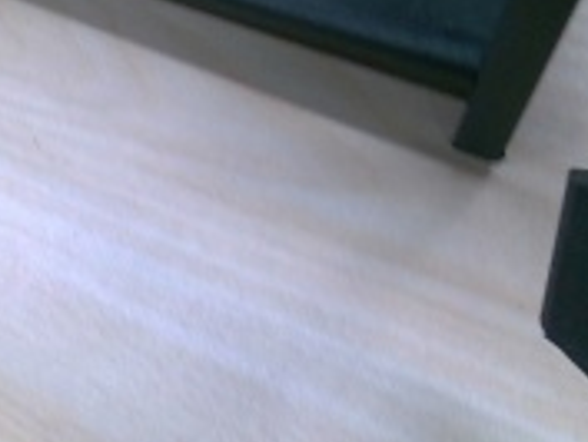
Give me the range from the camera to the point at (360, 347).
17.1 centimetres.
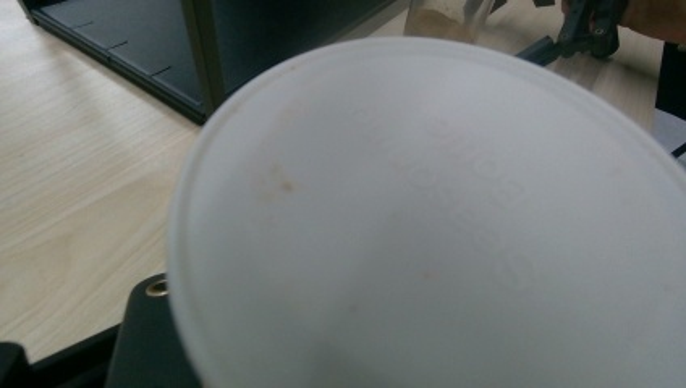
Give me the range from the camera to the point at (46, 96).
23.9 centimetres.
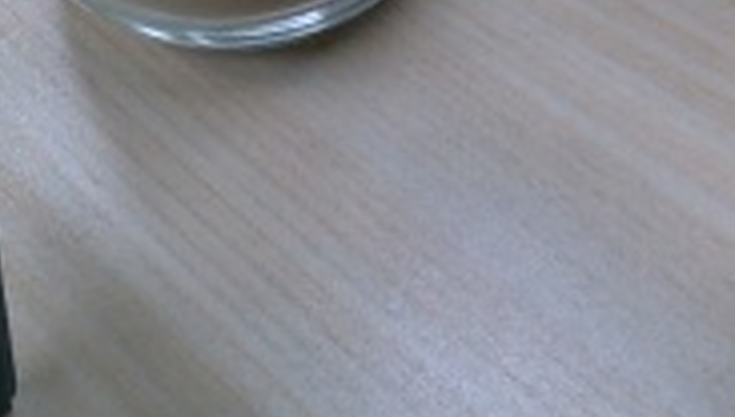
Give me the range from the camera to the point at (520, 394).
13.4 centimetres.
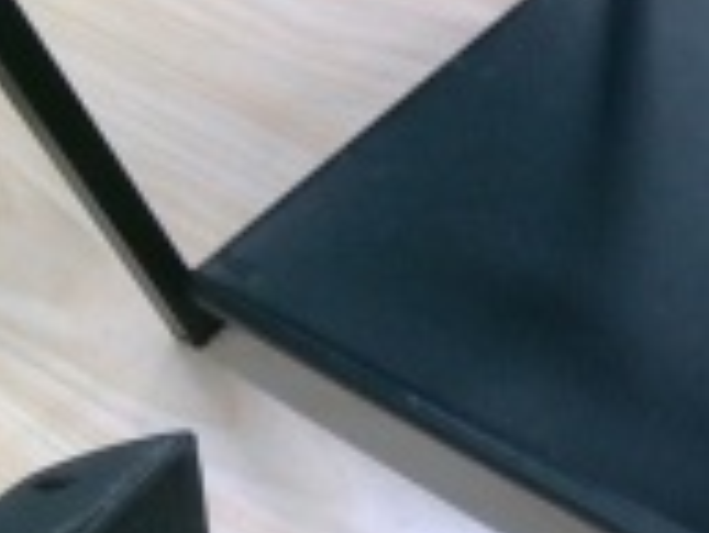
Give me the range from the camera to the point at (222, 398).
32.1 centimetres.
